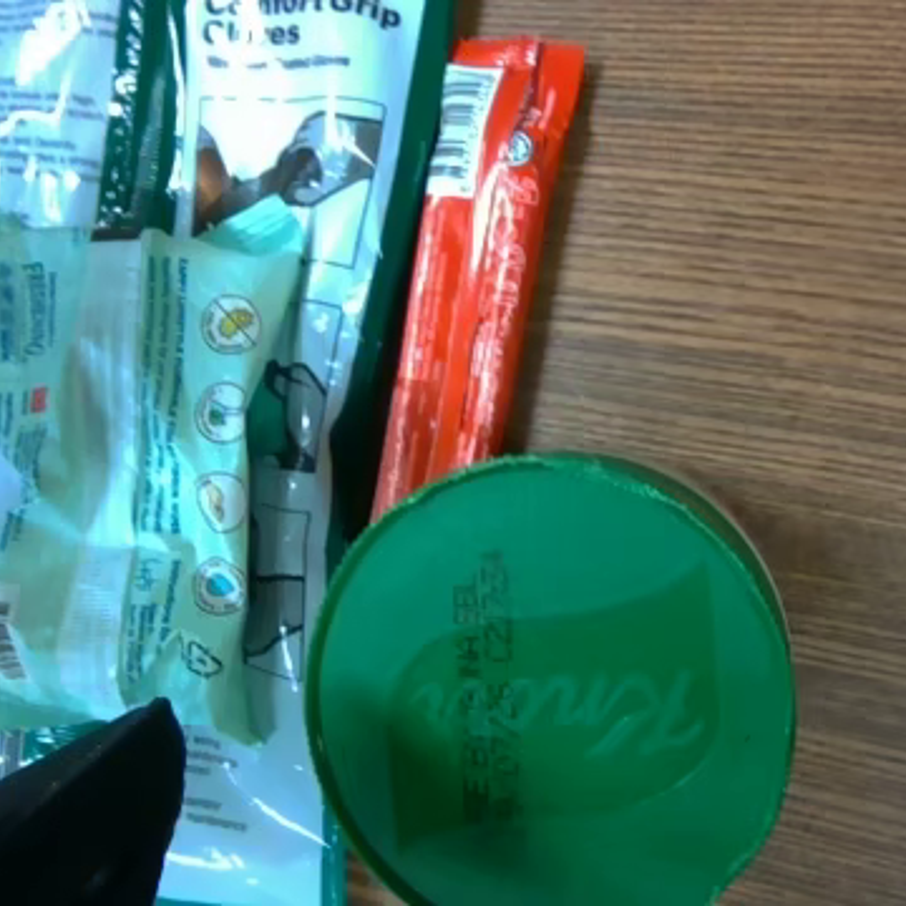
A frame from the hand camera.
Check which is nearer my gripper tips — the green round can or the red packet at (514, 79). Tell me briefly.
The green round can is nearer.

